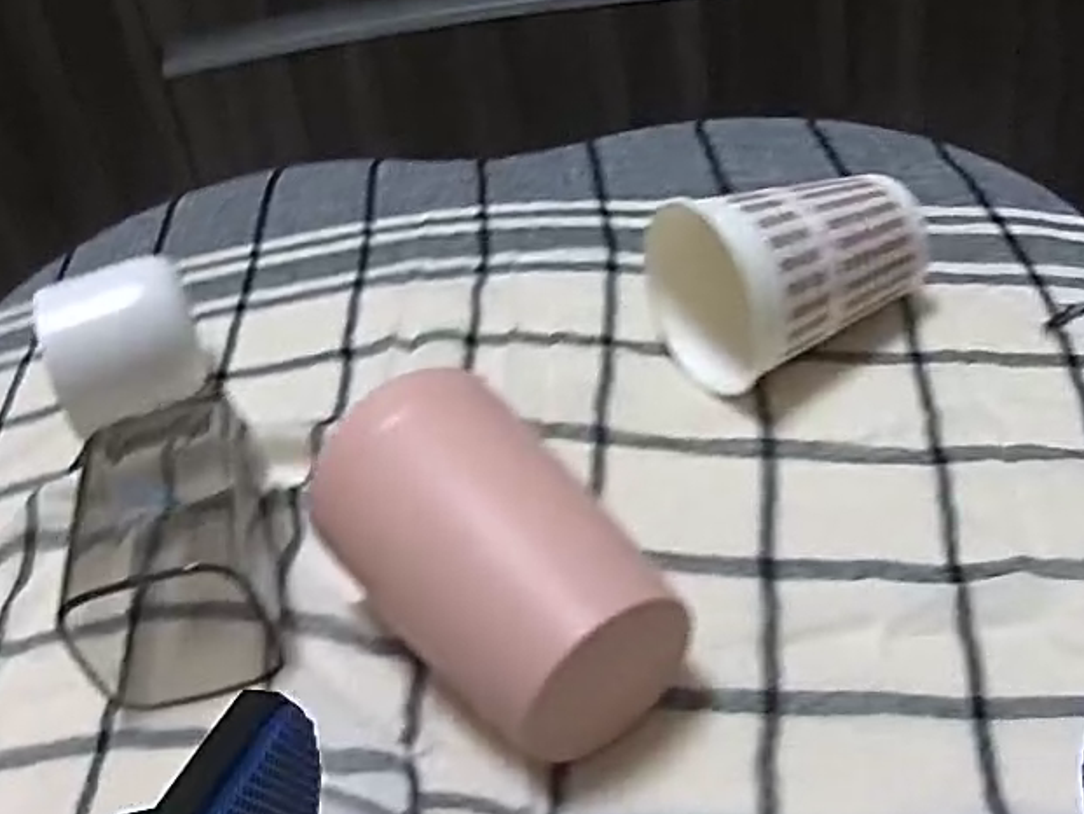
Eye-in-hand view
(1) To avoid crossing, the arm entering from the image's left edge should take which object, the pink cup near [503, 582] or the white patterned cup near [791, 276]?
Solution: The pink cup
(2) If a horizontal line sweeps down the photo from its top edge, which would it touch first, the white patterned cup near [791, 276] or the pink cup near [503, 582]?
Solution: The white patterned cup
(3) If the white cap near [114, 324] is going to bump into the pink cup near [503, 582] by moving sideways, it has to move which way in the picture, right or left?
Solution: Right
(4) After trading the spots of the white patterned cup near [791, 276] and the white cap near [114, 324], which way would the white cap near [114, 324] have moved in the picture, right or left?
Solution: Right
